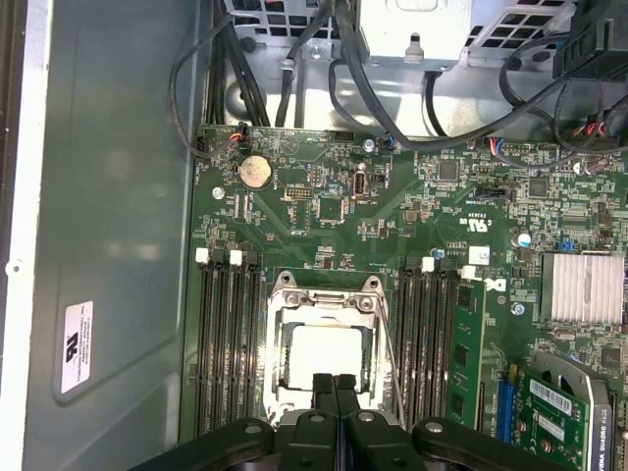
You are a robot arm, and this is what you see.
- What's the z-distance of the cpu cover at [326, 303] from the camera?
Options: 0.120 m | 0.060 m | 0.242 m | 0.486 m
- 0.242 m
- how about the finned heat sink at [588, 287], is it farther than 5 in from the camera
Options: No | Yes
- Yes
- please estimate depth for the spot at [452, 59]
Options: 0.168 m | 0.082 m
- 0.168 m
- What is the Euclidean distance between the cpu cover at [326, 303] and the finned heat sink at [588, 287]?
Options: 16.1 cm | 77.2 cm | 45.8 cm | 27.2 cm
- 16.1 cm
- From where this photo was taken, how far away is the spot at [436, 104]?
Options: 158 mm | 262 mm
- 262 mm
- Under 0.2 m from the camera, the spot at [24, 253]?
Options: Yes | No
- Yes
